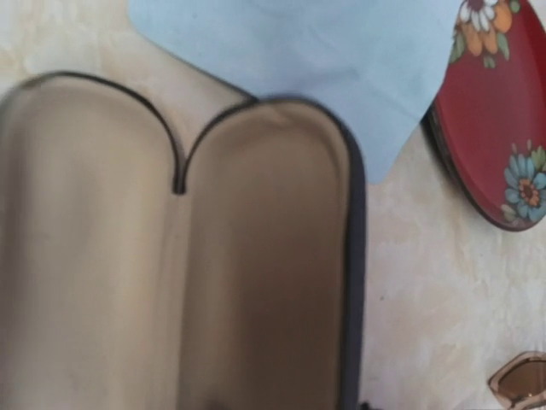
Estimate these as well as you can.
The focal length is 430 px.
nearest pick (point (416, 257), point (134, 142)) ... point (134, 142)
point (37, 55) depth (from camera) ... 121 millimeters
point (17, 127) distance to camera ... 113 millimeters
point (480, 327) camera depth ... 235 millimeters
